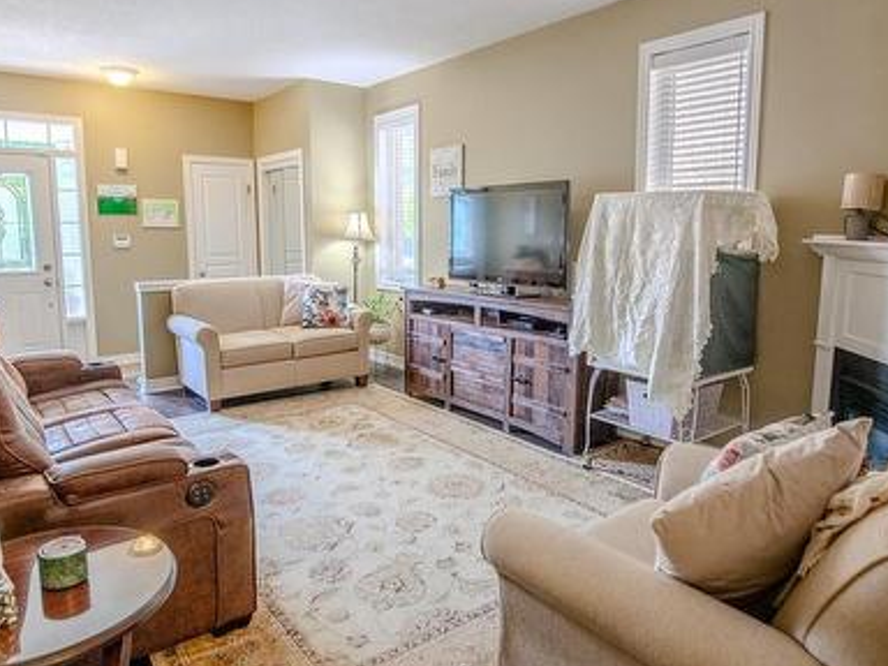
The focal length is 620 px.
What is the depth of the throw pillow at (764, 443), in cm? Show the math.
Edges: (705, 468), (832, 413)
Actual size ≈ 35.2 cm
Apparent size = √((832 − 705)² + (468 − 413)²) = 138 px
Distance from the camera = focal length × actual size ÷ apparent size = 620 × 35.2 ÷ 138 = 158.1 cm
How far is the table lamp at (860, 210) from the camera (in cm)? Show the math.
Edges: (865, 172), (857, 240)
Actual size ≈ 28.4 cm
Apparent size = √((865 − 857)² + (240 − 172)²) = 68 px
Distance from the camera = focal length × actual size ÷ apparent size = 620 × 28.4 ÷ 68 = 258.9 cm
